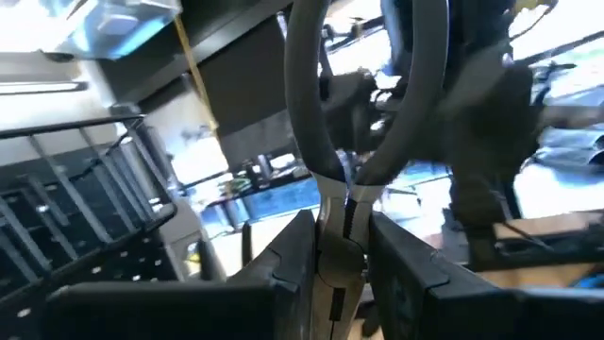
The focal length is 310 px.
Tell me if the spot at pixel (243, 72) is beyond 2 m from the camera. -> Yes
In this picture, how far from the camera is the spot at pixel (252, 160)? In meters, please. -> ~2.42 m
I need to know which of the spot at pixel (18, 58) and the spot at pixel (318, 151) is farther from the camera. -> The spot at pixel (18, 58)
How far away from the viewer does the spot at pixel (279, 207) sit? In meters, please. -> ~3.55 m
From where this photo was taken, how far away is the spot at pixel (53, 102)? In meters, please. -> ~3.09 m
